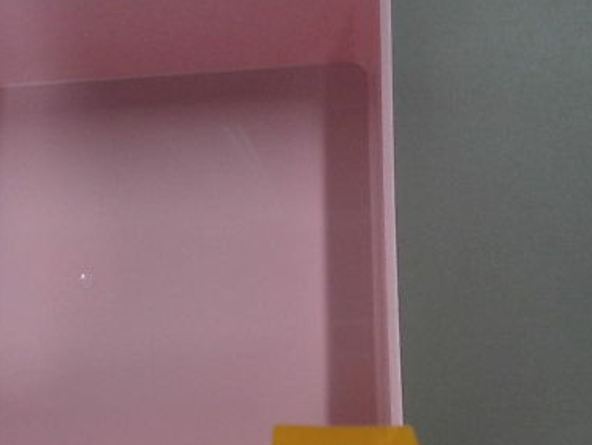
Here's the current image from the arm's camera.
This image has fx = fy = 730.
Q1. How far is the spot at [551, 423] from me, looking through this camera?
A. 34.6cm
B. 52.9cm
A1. A

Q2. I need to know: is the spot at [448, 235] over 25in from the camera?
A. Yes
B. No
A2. B

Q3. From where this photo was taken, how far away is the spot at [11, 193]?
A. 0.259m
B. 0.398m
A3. B

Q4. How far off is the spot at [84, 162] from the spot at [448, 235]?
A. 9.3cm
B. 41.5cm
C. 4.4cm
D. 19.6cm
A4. D

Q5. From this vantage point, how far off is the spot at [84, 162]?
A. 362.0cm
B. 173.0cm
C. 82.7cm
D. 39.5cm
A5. D

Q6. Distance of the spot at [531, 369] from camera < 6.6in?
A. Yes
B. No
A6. B

